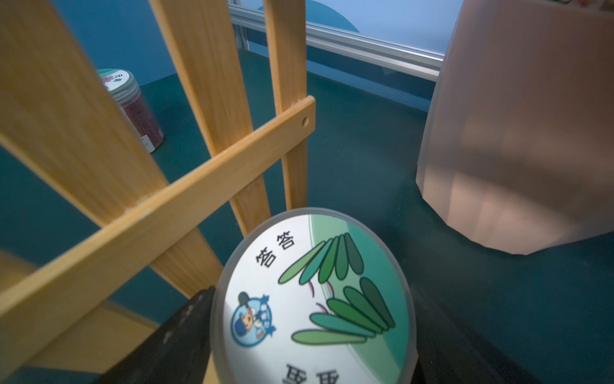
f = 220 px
How far does the camera sit from the container at (312, 316)? (Unit: millimeters)
Answer:
Roughly 80 millimetres
